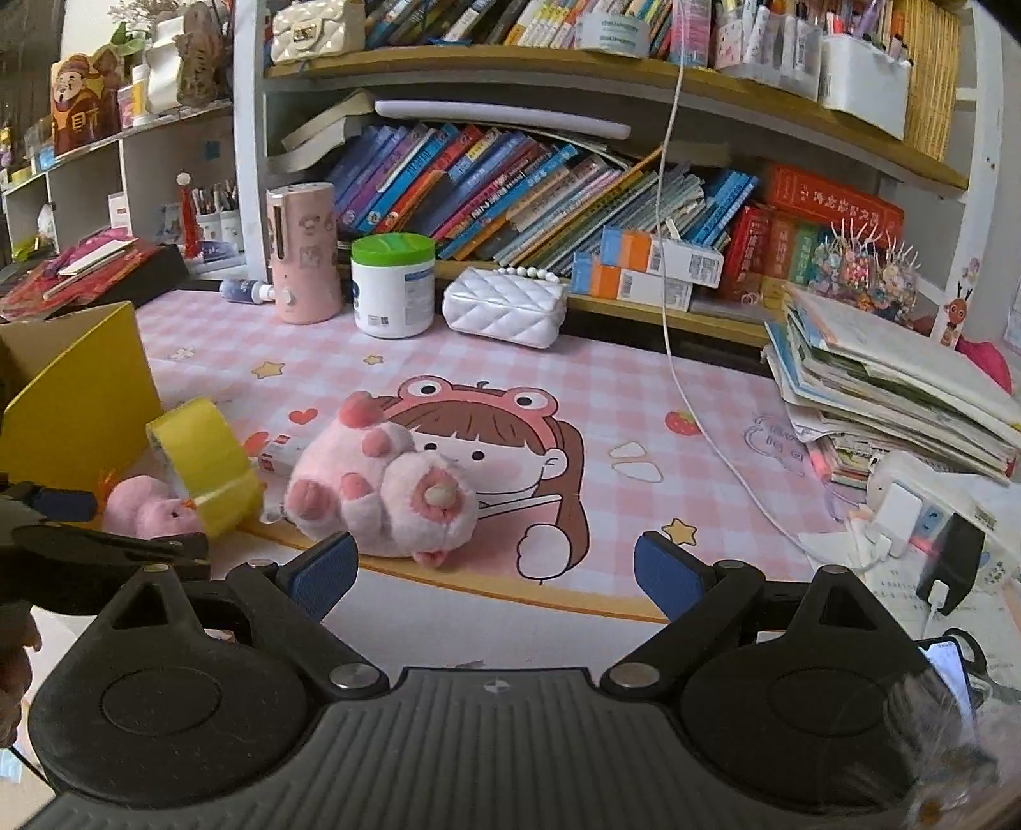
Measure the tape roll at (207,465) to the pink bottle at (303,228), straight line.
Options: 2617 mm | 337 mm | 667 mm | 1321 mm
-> 337 mm
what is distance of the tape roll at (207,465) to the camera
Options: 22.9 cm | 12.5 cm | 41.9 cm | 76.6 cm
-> 22.9 cm
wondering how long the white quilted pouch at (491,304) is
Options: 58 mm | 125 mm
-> 125 mm
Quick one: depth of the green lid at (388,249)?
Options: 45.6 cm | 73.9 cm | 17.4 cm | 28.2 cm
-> 45.6 cm
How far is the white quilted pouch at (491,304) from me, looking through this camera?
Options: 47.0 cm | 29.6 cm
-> 47.0 cm
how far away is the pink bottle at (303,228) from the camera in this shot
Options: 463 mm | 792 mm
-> 463 mm
